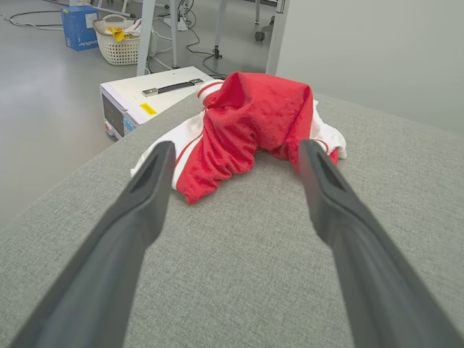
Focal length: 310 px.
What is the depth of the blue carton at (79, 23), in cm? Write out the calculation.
Actual size ≈ 19.3 cm
Endpoints: (79, 5), (79, 50)
Apparent size = 50 - 5 = 45 px
Distance = focal length * actual size / apparent size = 310 * 19.3 / 45 = 133.0 cm
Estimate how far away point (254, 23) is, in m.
2.128
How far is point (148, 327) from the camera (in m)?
0.193
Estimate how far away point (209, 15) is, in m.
2.156
